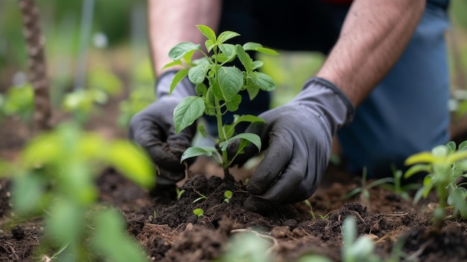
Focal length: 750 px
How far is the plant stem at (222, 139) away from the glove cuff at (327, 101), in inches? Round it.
Approximately 7 inches

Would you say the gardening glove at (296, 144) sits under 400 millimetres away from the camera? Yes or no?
No

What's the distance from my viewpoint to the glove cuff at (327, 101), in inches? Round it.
Approximately 40 inches

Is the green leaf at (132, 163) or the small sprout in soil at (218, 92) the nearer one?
The green leaf

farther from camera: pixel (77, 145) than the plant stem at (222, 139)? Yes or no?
No

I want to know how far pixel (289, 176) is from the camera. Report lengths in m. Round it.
Approximately 0.88 metres

